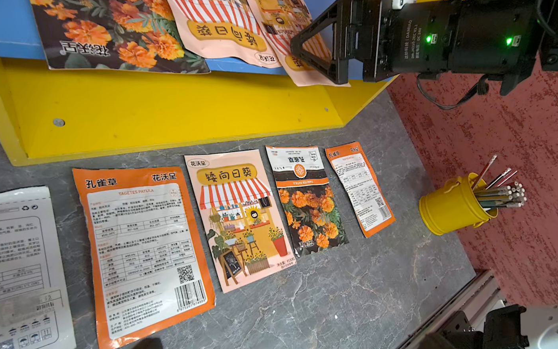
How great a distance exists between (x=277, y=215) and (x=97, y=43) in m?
0.268

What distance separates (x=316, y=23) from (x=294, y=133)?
22.6 centimetres

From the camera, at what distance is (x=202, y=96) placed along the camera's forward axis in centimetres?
40.8

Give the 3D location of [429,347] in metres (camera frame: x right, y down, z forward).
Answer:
(0.050, 0.054, 0.083)

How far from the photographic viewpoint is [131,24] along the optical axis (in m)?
0.227

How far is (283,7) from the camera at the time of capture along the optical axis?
1.175 ft

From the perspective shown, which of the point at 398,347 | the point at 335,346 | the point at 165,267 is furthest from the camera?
the point at 398,347

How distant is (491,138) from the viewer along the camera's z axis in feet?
2.044

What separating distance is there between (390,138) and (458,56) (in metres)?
0.451

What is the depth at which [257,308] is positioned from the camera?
32.0cm

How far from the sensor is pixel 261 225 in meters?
0.372

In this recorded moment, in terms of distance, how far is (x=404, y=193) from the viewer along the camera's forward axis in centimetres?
59.1

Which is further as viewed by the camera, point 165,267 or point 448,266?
point 448,266

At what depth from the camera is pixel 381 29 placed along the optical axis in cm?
25.2

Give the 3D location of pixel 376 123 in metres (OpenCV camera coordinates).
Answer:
(0.240, -0.114, 0.658)

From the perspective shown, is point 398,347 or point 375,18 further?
point 398,347

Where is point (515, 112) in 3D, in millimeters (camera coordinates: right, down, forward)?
(529, -128, 586)

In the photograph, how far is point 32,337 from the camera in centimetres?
21.9

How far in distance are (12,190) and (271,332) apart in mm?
296

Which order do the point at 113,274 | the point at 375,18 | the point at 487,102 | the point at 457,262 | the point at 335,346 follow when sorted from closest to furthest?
the point at 375,18 → the point at 113,274 → the point at 335,346 → the point at 457,262 → the point at 487,102

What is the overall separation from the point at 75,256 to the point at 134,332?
0.089m

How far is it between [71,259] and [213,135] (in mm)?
213

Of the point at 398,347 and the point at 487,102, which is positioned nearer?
the point at 398,347
